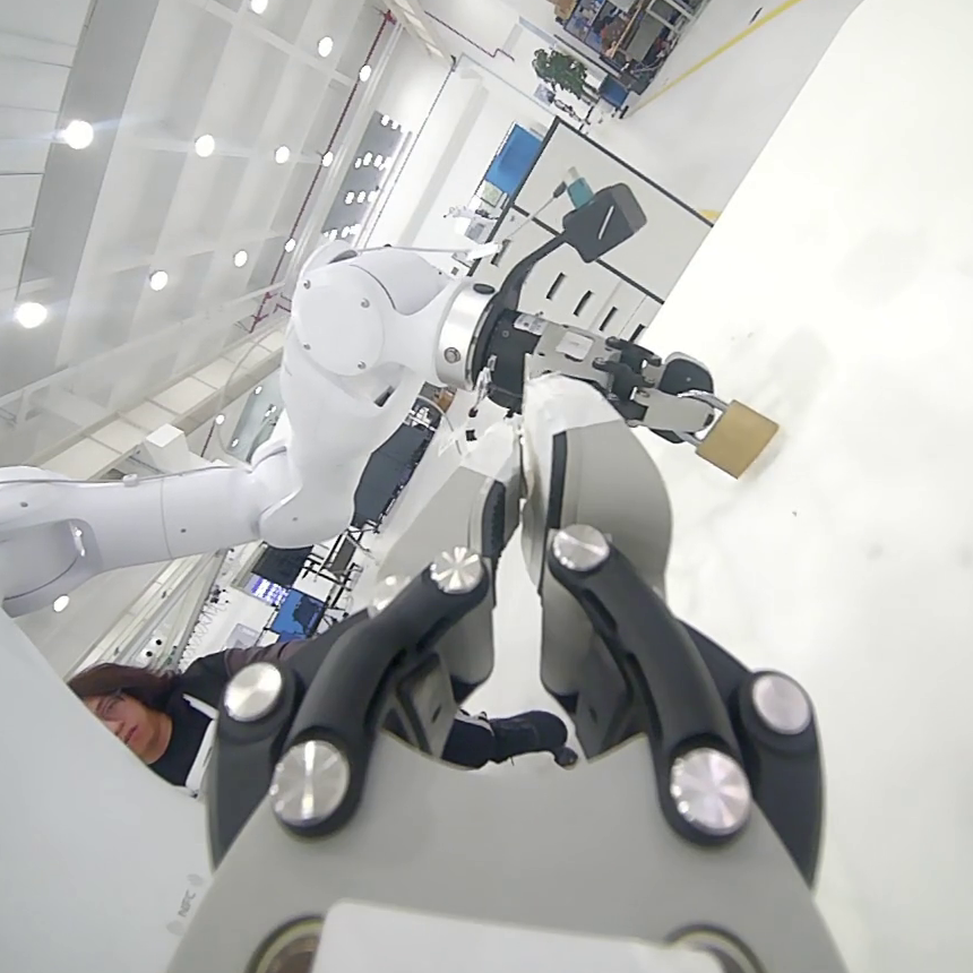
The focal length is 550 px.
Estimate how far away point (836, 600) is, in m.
0.25
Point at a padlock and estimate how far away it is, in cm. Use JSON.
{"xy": [740, 438], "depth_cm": 35.5}
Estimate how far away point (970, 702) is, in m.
0.18
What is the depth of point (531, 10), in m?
4.56
